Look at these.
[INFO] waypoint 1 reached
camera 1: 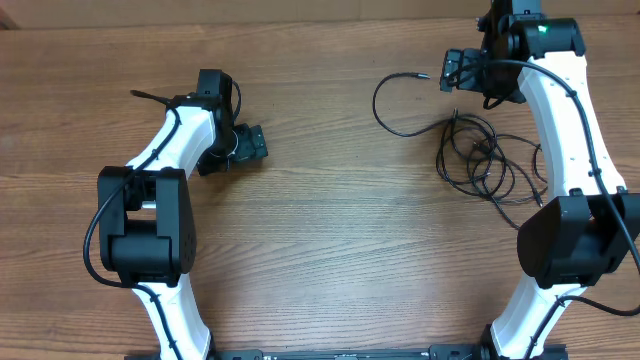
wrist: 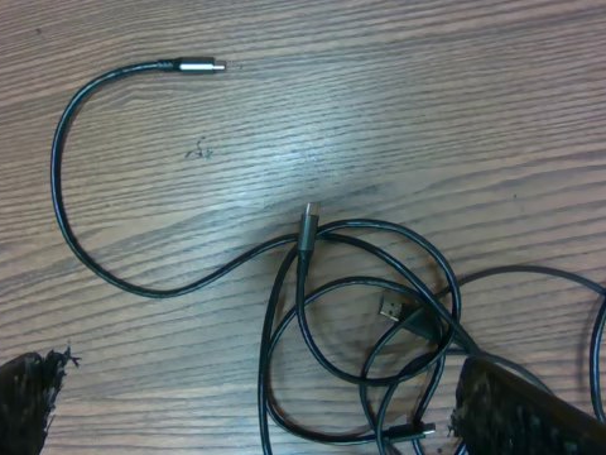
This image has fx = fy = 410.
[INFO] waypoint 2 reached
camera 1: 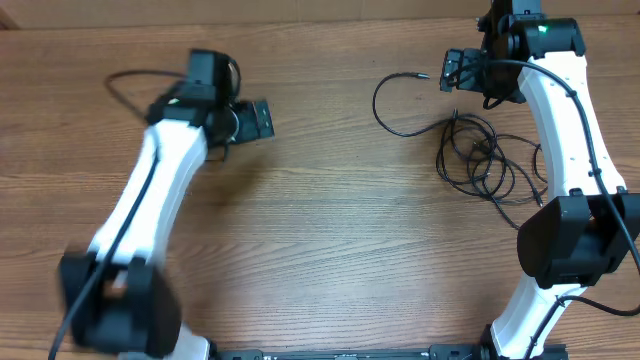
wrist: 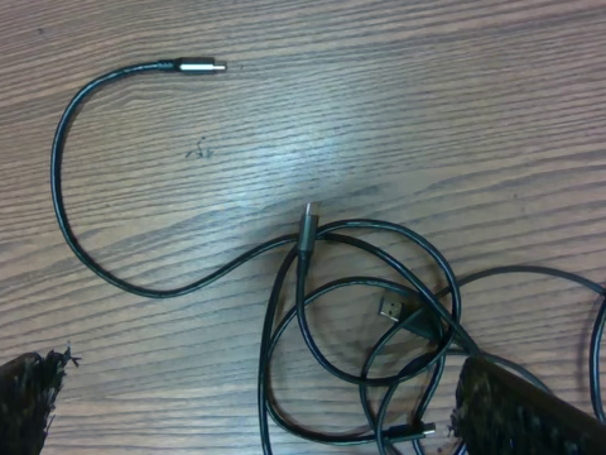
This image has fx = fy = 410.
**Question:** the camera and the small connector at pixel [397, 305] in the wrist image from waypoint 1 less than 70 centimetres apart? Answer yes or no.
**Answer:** yes

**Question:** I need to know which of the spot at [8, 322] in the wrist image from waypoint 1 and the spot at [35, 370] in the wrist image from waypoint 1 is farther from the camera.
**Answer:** The spot at [8, 322] in the wrist image from waypoint 1 is the farther one.

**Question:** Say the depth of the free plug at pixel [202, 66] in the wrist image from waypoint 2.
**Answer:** Roughly 25.8 centimetres.

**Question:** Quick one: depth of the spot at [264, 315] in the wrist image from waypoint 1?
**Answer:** Somewhere near 27.5 centimetres.

